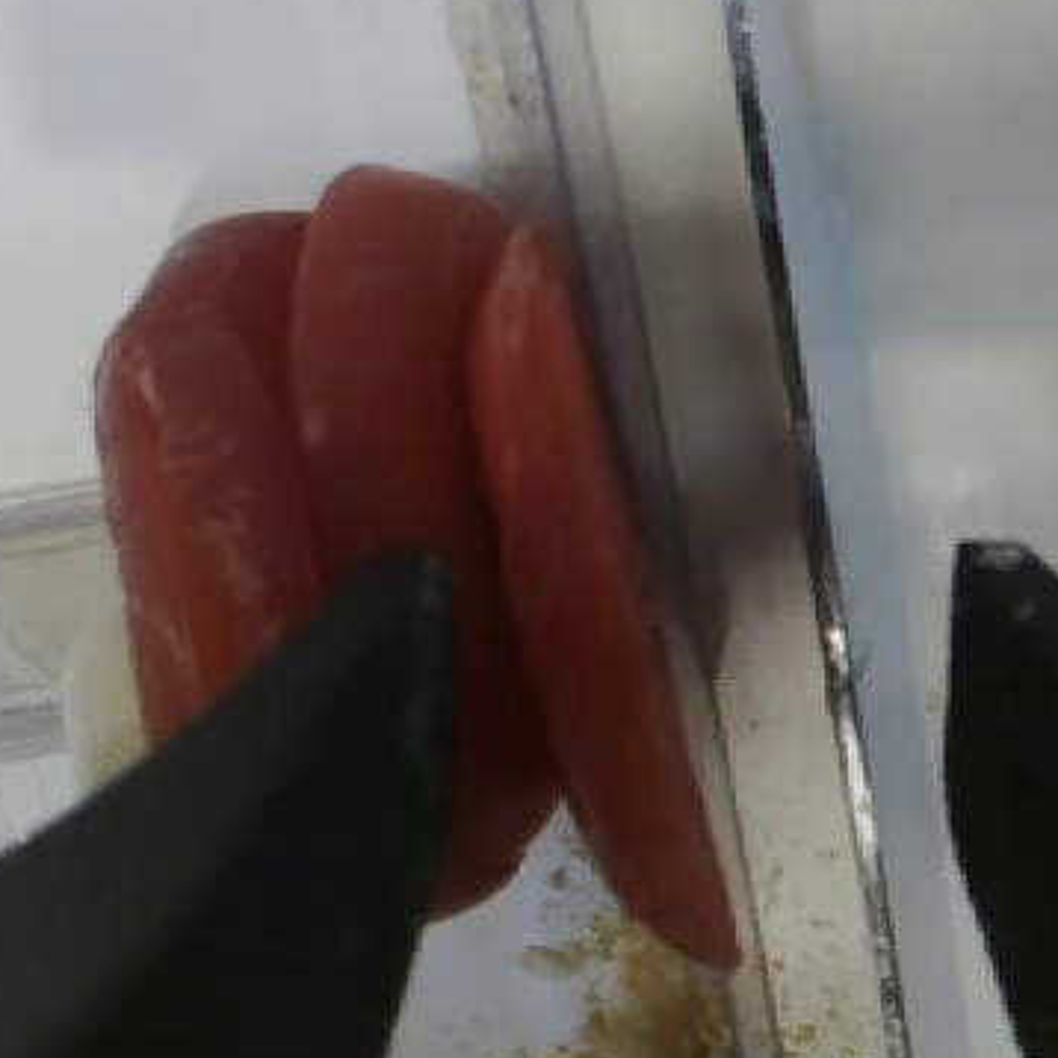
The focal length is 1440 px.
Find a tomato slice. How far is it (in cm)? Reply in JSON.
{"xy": [574, 560], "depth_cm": 13.6}
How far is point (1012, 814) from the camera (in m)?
0.102
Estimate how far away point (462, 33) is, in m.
0.184
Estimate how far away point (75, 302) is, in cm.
19.3
